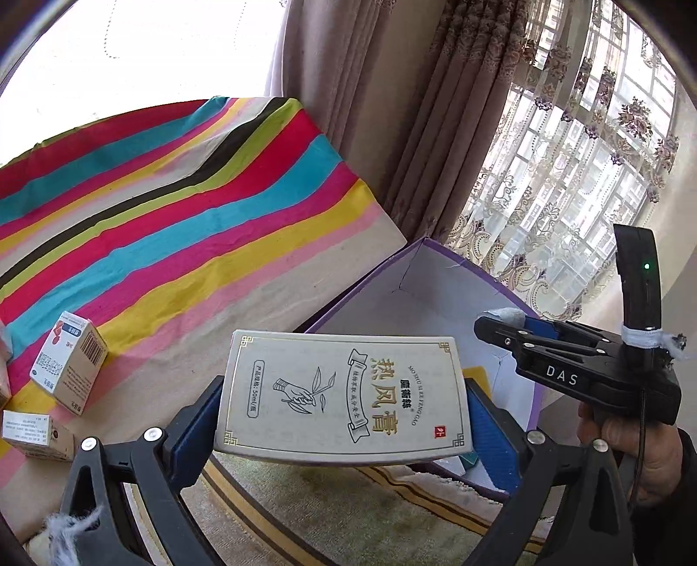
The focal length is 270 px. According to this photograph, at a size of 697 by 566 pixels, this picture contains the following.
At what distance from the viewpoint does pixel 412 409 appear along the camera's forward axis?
89mm

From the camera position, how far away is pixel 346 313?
294 millimetres

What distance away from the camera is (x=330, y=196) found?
411 mm

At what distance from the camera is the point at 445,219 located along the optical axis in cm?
94.5

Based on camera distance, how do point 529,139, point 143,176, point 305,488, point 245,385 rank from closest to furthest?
point 245,385
point 305,488
point 143,176
point 529,139

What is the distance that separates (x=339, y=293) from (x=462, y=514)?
0.226 m

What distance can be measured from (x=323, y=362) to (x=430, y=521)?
107 mm

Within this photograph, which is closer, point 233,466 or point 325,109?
point 233,466

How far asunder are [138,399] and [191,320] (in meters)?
0.085

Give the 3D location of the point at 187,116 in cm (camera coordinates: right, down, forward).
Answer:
(-37.4, -44.1, 44.5)

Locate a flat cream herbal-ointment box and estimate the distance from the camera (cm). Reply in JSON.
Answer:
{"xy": [344, 398], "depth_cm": 9.1}

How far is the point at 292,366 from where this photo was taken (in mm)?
96

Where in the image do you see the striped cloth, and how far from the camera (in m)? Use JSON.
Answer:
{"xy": [174, 209], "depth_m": 0.318}

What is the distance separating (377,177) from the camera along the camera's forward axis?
955mm

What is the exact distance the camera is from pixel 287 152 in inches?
15.94

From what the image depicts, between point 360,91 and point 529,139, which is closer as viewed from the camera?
point 360,91

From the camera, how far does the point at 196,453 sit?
0.069 meters

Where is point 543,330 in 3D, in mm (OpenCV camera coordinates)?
(167, 24, 180)

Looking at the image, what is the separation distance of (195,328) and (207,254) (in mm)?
104
